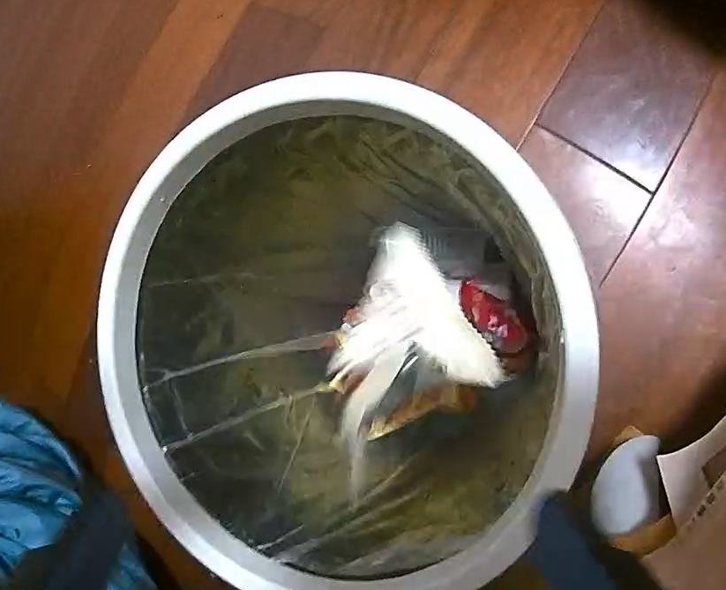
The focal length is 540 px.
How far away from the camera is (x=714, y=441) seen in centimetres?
24.2

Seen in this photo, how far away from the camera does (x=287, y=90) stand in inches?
8.69

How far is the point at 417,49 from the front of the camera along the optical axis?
0.483 meters

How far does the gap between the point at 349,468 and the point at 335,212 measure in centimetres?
17.0

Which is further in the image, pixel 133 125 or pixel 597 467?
pixel 133 125

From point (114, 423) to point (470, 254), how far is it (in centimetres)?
25.7

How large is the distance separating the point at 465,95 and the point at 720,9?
26.5 cm

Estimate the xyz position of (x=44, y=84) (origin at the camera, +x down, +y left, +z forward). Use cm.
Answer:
(-34.8, 49.5, 71.7)

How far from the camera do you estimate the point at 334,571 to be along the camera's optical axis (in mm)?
237

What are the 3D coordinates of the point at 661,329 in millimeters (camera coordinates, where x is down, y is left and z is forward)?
(23, -243, 398)

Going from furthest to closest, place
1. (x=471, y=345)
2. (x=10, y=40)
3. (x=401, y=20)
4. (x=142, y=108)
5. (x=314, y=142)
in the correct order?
(x=10, y=40), (x=142, y=108), (x=401, y=20), (x=471, y=345), (x=314, y=142)

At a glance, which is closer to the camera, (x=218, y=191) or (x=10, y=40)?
(x=218, y=191)

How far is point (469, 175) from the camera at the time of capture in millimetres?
226

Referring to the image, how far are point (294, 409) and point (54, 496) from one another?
1.203 ft

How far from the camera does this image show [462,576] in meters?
0.196

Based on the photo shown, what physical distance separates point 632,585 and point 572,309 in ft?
0.386

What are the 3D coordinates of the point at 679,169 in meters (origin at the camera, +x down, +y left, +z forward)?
(-0.109, -0.262, 0.392)

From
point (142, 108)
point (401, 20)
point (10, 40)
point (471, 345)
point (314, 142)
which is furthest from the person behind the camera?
point (10, 40)

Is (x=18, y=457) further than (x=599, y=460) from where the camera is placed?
Yes

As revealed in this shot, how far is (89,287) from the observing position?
0.649 meters

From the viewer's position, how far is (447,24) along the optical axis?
471mm

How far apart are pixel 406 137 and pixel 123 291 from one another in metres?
0.161

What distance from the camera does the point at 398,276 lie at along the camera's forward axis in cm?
41.1
